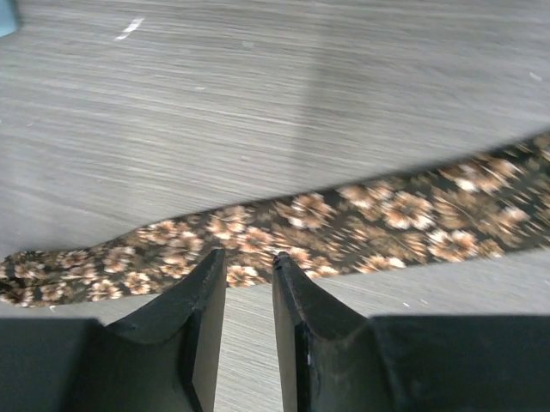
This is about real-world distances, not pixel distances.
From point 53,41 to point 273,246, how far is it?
0.708ft

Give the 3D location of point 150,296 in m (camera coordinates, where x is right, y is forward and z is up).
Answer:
(-0.111, 0.324, -0.081)

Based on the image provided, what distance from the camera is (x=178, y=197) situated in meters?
0.278

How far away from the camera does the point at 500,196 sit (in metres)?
0.209

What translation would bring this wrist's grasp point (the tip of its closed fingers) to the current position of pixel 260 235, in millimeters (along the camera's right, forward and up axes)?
(1, 110, -1)

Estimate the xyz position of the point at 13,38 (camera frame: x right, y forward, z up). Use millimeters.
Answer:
(-196, 266, 126)

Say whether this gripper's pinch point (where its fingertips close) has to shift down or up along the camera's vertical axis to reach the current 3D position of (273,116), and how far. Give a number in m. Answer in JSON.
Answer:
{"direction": "up", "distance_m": 0.076}

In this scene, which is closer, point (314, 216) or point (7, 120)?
point (314, 216)

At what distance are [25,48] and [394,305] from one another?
32.7 cm

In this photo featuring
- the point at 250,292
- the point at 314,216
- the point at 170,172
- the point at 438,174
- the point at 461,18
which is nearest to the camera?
the point at 461,18

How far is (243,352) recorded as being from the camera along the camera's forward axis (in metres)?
0.318

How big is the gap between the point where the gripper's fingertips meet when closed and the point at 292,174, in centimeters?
10.7

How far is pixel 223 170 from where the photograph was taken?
25.8cm

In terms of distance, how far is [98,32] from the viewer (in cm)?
24.6

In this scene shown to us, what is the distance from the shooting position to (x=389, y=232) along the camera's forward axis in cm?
23.4

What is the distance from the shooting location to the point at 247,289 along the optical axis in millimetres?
291

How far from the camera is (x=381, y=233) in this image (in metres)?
0.235

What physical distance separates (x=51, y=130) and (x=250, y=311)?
21.7cm

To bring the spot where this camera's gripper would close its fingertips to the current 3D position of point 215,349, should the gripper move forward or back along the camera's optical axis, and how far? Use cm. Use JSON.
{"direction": "back", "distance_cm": 3.9}

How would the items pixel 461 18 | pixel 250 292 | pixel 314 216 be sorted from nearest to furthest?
1. pixel 461 18
2. pixel 314 216
3. pixel 250 292

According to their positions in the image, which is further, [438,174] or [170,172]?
[170,172]

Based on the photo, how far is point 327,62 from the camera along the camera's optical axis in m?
0.214

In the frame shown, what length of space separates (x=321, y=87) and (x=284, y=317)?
16.0 cm

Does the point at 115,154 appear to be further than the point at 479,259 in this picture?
Yes

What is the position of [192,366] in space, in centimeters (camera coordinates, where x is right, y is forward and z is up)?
(-1.6, 7.1, -3.1)

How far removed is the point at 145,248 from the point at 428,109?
226 millimetres

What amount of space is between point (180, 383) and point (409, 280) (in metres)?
0.217
